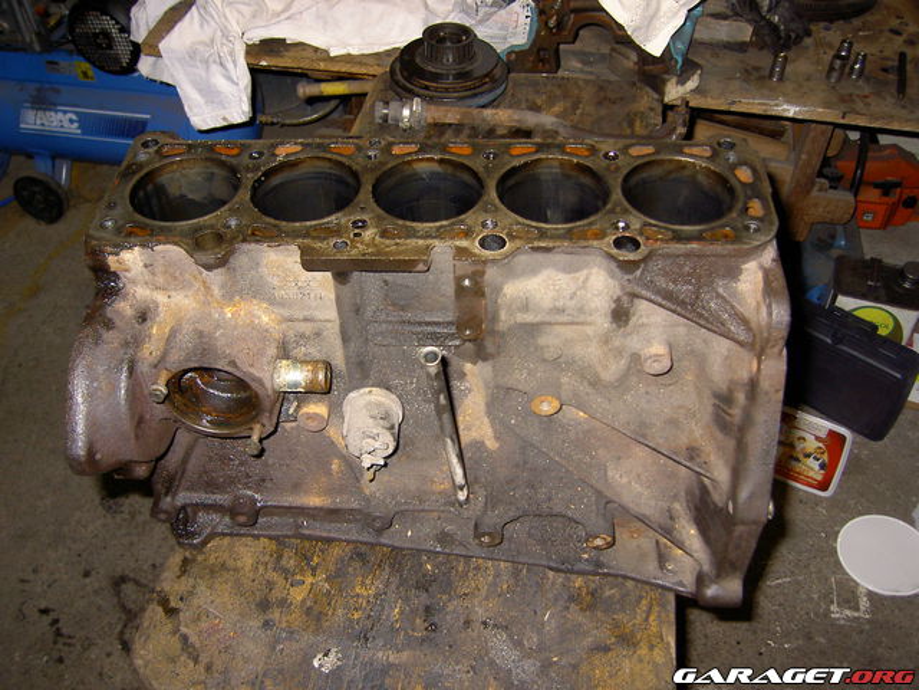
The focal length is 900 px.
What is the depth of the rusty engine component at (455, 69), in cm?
122.0
